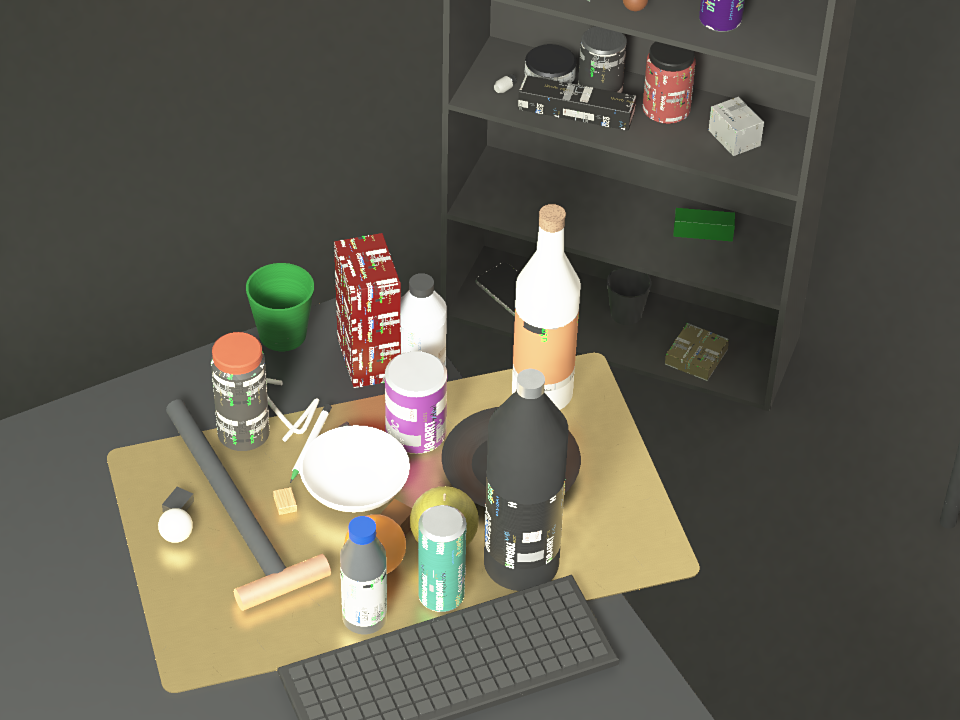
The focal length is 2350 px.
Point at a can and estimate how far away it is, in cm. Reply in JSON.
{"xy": [441, 558], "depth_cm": 260.8}
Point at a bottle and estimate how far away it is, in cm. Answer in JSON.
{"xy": [525, 486], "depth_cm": 257.2}
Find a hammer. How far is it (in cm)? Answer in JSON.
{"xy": [245, 521], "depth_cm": 273.7}
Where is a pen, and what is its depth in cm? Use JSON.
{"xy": [312, 437], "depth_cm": 285.0}
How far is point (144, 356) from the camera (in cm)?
413.4
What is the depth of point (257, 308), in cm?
290.5
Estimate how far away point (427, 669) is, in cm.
260.7
